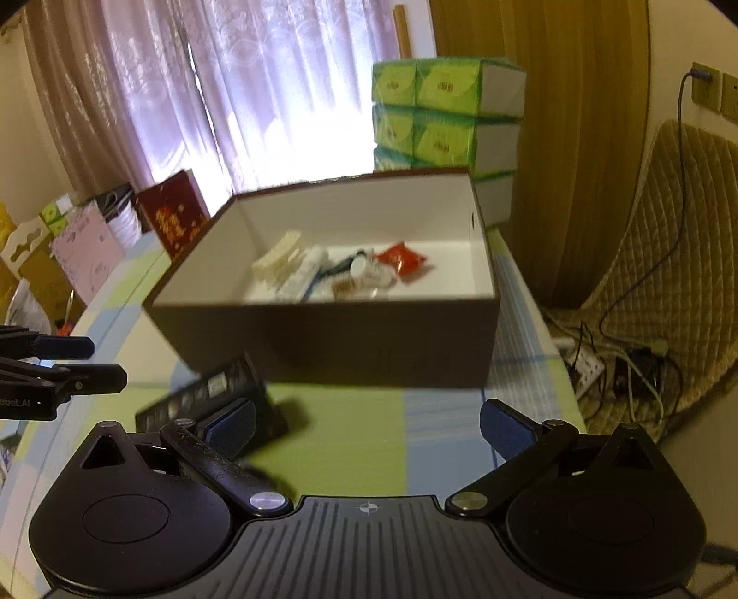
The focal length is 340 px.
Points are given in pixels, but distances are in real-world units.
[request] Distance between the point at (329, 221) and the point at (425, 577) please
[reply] The actual distance between the point at (329, 221) and the point at (425, 577) is close to 475 millimetres.
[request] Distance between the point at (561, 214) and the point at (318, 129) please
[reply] The actual distance between the point at (561, 214) and the point at (318, 129) is close to 1035 millimetres.
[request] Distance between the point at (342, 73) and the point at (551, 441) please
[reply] The actual distance between the point at (342, 73) and the point at (551, 441) is close to 1474 millimetres.
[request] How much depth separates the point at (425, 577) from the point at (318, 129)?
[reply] The point at (318, 129) is more remote from the camera than the point at (425, 577) by 1229 millimetres.
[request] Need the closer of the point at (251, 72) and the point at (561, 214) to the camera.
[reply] In the comparison between the point at (251, 72) and the point at (561, 214), the closer to the camera is the point at (561, 214).
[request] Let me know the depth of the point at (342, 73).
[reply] The point at (342, 73) is at a depth of 1125 millimetres.
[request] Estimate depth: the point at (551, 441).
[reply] The camera sees the point at (551, 441) at a depth of 76 millimetres.
